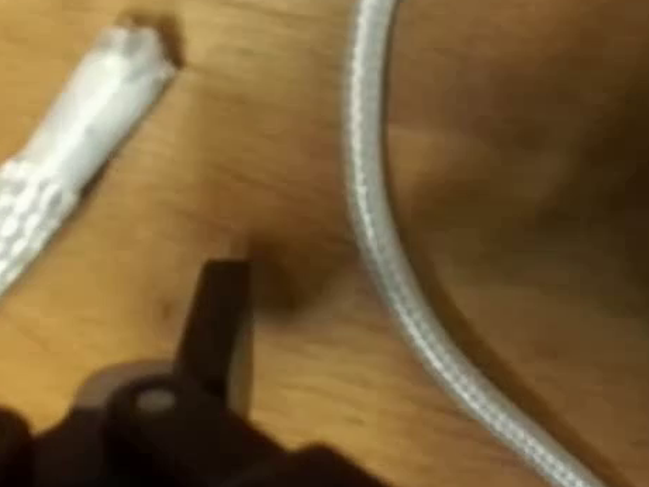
**What's the camera's distance to pixel <34, 17>? Tell me briefly.**
Around 16 centimeters.

**What's the distance to pixel <76, 80> from the camera position? Answer in a sentence.**
The camera is 15 centimeters from pixel <76, 80>.

**Along the viewing direction, how far away is pixel <363, 206>? Tell me briefly.**
16 centimeters, roughly.

**Distance from camera: which is greater, pixel <266, 479> or pixel <217, 203>? Answer in a sentence.**
Pixel <217, 203> is the more distant one.

**Find the difference in distance from the camera, pixel <641, 486> versus pixel <245, 282>. Answer in a sentence.**
Pixel <641, 486> is 3 centimeters farther back.

**Pixel <217, 203> from pixel <641, 486>, distance? Tell me briefly.**
About 9 centimeters apart.

